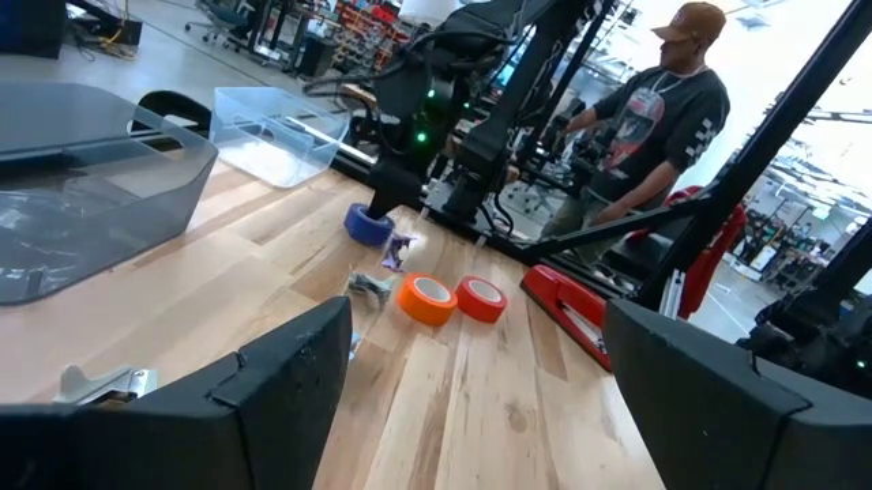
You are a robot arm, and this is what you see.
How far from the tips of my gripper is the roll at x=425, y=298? 34.9 cm
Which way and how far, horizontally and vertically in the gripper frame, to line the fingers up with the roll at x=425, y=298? left 2.5 cm, then down 14.9 cm
